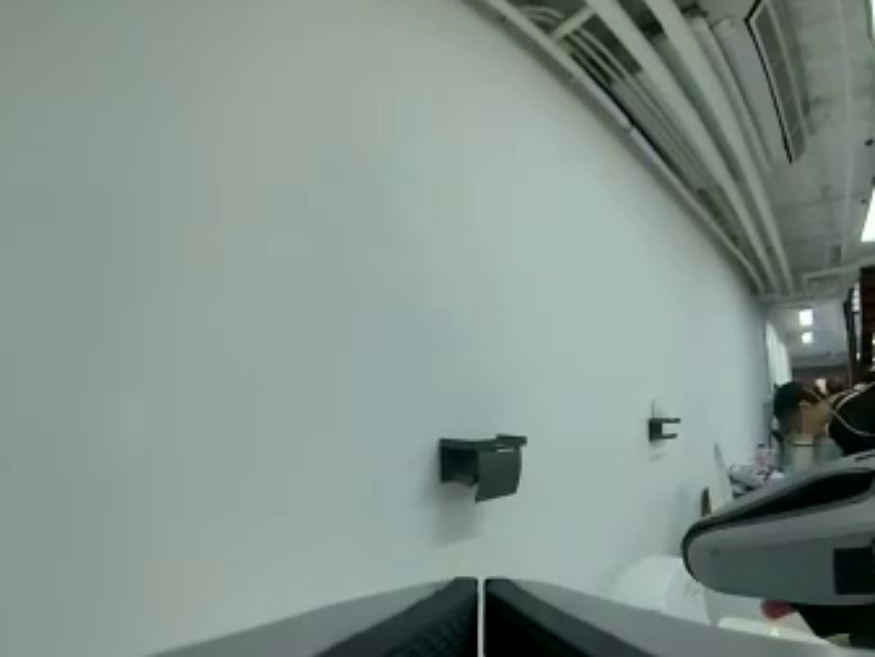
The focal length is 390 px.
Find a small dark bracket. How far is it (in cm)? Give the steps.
Location: (479, 460)
Opposite edges: (440, 467), (520, 467)
Size in pixels = 520 - 440 = 80 px
True size ≈ 17.4 cm
Distance from the camera = focal length · true size / size in pixels = 390 · 17.4 / 80 = 84.8 cm
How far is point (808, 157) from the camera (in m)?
1.970
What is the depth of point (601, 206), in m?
1.422
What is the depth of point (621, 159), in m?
1.626
